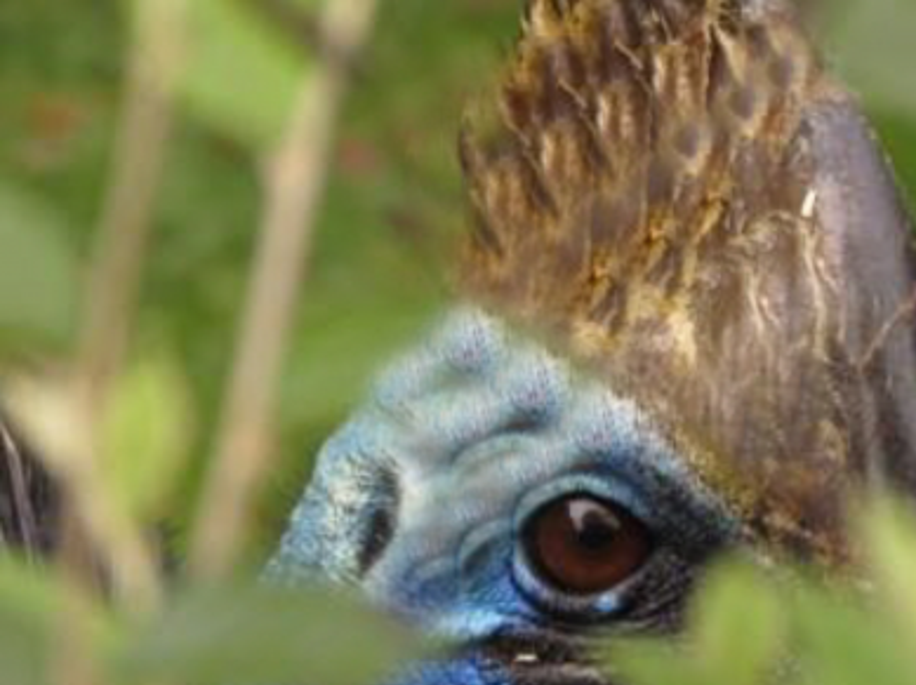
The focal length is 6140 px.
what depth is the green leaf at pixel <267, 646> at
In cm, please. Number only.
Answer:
87.4
